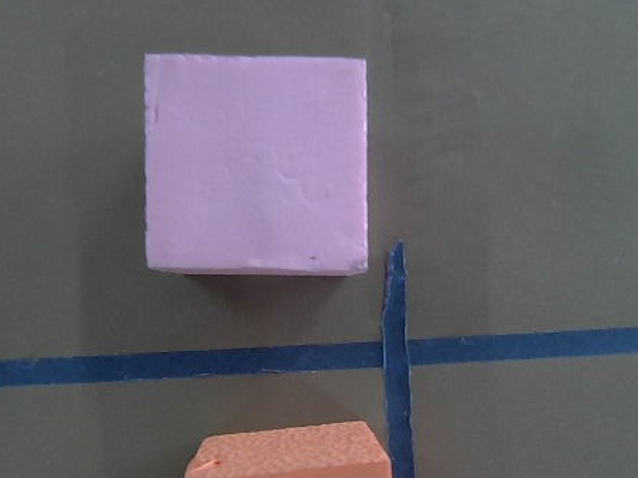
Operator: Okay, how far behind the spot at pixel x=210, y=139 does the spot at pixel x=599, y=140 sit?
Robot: about 0.070 m
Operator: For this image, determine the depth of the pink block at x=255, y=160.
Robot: about 0.201 m
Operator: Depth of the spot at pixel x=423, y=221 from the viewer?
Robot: about 0.264 m
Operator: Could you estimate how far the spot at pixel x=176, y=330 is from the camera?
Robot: about 0.253 m
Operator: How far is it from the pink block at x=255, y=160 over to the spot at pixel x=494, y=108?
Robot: about 0.117 m
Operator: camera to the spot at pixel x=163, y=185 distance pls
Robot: about 0.199 m
